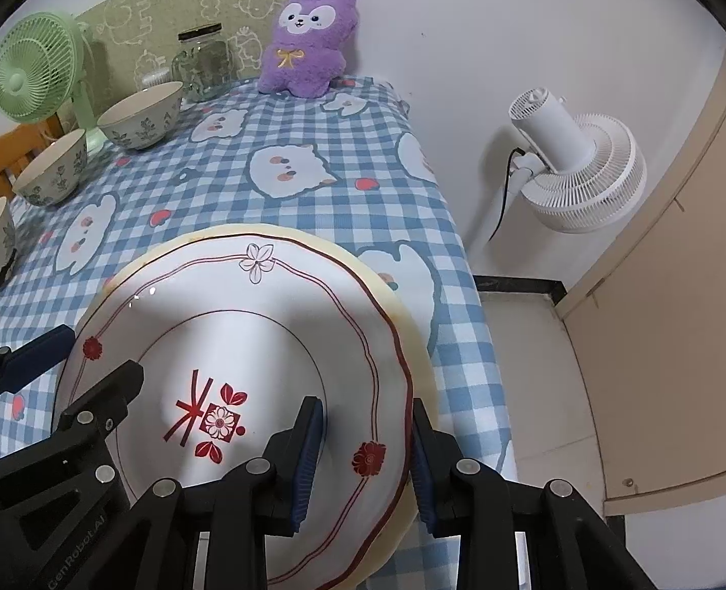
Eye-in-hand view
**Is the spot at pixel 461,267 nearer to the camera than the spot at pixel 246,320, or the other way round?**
spot at pixel 246,320

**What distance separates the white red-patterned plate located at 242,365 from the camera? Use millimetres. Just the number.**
135

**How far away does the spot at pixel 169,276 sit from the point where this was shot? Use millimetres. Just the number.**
142

